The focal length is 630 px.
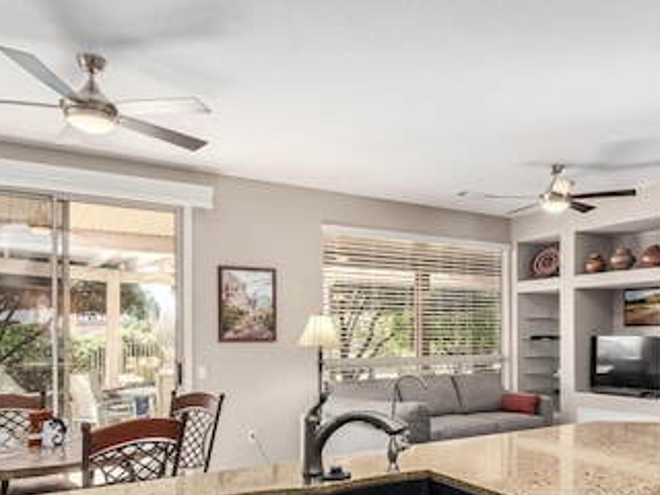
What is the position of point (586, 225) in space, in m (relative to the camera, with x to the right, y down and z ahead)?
(2.72, -0.24, 6.35)

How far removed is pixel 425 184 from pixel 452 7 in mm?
3218

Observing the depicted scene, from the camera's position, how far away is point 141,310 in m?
5.50

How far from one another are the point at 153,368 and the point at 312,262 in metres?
1.67

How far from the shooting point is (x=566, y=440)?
2.15 meters

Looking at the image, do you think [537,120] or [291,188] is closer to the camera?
[537,120]

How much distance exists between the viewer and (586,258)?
21.5 ft

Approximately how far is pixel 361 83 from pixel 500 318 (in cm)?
445

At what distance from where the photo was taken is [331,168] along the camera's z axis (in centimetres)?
552

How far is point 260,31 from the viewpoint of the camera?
318 cm

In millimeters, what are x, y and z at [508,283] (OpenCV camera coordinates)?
(2153, 426, 7322)

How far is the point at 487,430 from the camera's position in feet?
18.8

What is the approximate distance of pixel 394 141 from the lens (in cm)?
470

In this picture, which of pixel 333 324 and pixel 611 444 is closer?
pixel 611 444

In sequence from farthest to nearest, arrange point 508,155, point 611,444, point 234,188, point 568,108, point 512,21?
1. point 234,188
2. point 508,155
3. point 568,108
4. point 512,21
5. point 611,444

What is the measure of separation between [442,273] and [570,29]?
4.35m

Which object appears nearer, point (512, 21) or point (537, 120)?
point (512, 21)

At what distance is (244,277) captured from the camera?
579 cm

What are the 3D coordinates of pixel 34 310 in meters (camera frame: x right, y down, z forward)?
(-2.12, 0.50, 5.12)

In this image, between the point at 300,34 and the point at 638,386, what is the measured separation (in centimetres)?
472

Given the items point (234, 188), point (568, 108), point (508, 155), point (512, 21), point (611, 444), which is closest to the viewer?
point (611, 444)

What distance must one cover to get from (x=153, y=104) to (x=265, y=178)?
267 centimetres

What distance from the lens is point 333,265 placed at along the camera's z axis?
6.43m
